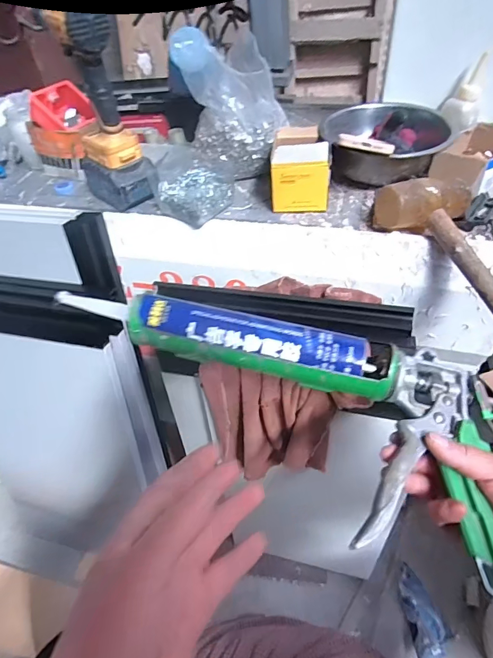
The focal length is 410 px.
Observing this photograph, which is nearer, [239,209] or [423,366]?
[423,366]

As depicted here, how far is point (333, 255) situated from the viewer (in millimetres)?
583

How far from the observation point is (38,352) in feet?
2.644

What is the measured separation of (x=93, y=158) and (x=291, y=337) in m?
0.478

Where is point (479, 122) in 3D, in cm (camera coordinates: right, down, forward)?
(36.1, -31.9, 63.0)

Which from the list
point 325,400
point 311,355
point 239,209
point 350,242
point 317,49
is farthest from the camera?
point 317,49

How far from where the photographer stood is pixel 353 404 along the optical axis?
491 mm

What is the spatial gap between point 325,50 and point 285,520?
239.9 centimetres

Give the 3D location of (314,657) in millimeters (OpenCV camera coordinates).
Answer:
(66, 319, 394)

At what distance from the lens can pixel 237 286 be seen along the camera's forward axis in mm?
653

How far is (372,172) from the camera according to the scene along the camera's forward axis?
60.2cm

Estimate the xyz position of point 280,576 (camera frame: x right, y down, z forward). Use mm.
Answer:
(82, 601, 988)

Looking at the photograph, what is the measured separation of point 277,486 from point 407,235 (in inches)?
29.43

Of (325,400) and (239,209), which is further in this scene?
(239,209)

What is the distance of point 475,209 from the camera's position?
1.826 ft

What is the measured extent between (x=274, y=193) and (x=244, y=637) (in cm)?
54.6

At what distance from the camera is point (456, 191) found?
53.3cm

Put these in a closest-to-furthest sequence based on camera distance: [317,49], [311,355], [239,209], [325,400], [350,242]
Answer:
[311,355] → [325,400] → [350,242] → [239,209] → [317,49]

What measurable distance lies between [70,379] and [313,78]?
2.289 meters

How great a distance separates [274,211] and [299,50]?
2.217 meters

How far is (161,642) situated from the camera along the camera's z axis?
194mm

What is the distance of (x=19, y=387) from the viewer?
0.839 metres

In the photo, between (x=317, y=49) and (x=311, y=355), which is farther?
(x=317, y=49)
